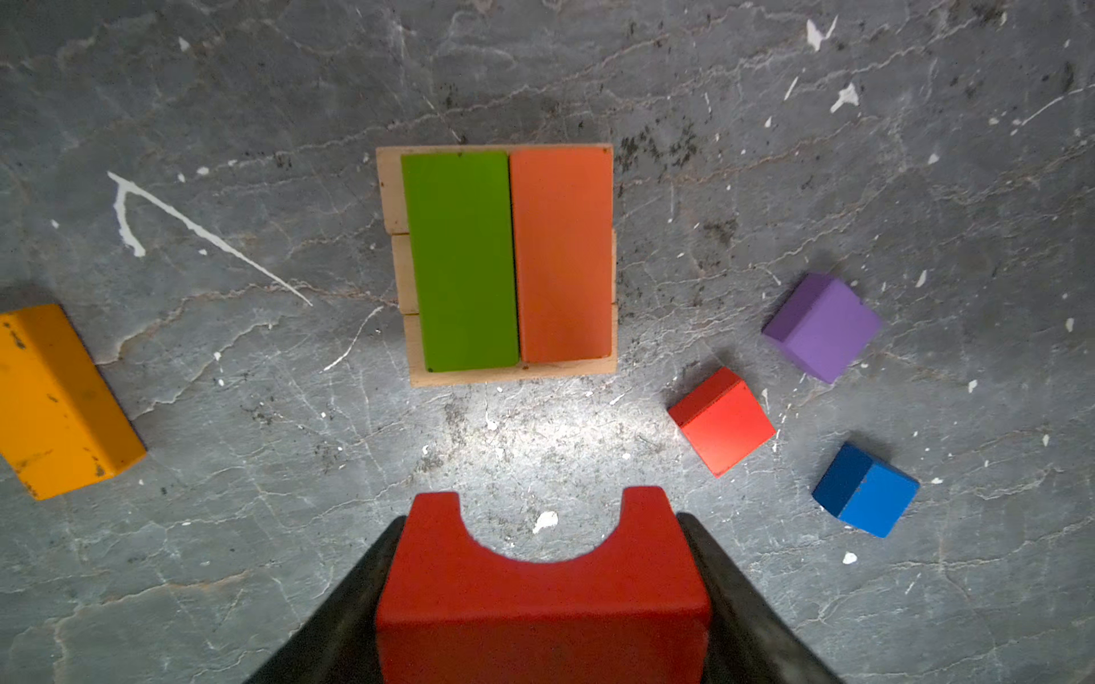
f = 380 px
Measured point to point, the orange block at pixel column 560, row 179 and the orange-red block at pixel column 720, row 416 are 10.6 cm apart.
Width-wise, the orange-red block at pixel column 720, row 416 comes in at 3.0 cm.
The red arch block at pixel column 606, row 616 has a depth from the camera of 6.9 cm.
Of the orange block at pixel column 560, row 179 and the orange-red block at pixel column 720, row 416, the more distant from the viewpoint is the orange-red block.
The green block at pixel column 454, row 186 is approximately 2.9 cm in width.
